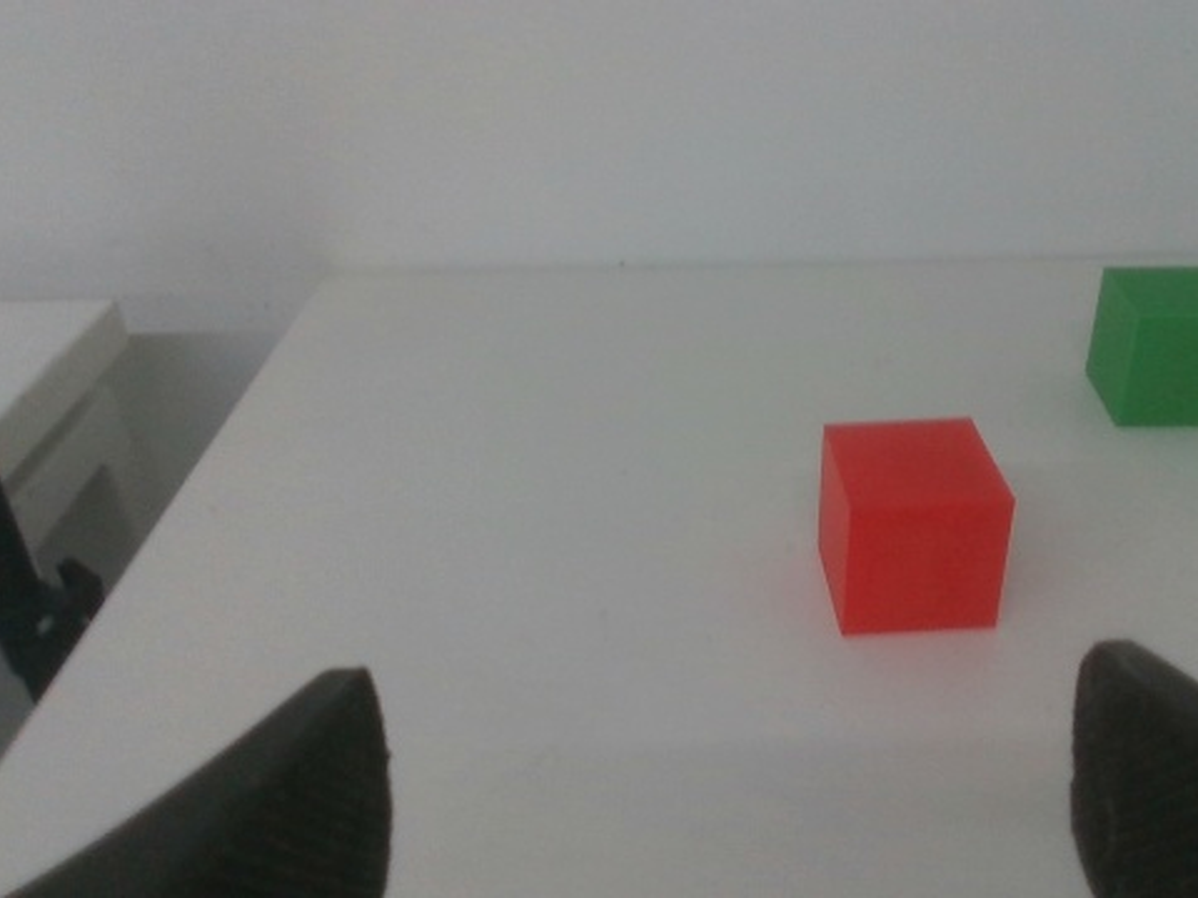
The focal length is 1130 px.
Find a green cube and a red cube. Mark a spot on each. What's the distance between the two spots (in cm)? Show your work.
Green cube: pixel (1179, 325), depth ≈ 45.1 cm
Red cube: pixel (917, 500), depth ≈ 33.9 cm
Difference across the image ≈ 14.0 cm
Depth difference = 45.1 - 33.9 = 11.2 cm
Total distance = sqrt(difference across the image^2 + depth difference^2) = sqrt(14.0^2 + 11.2^2) = 17.9 cm
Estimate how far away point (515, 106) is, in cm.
59.1
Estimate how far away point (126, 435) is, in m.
0.635
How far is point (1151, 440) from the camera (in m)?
0.480
